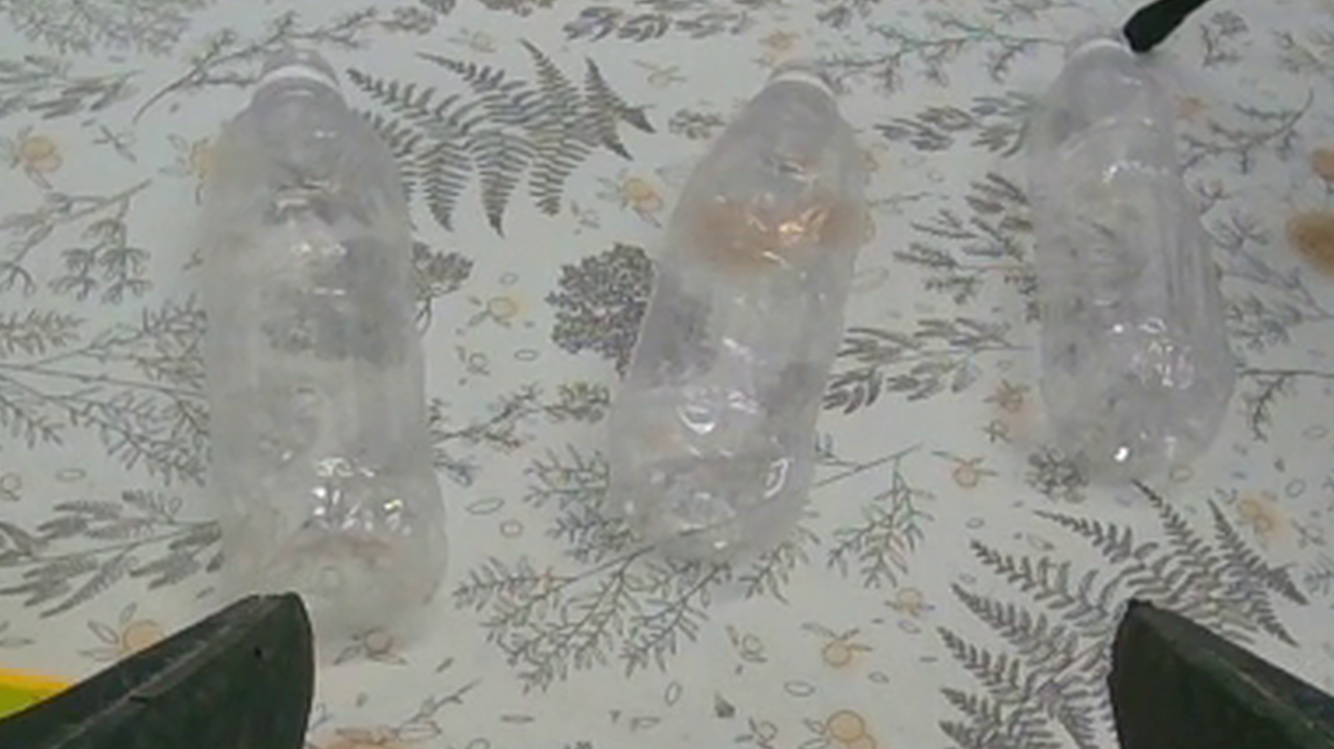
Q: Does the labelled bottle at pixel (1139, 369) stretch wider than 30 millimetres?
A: yes
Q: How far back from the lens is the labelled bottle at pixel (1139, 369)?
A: Approximately 489 millimetres.
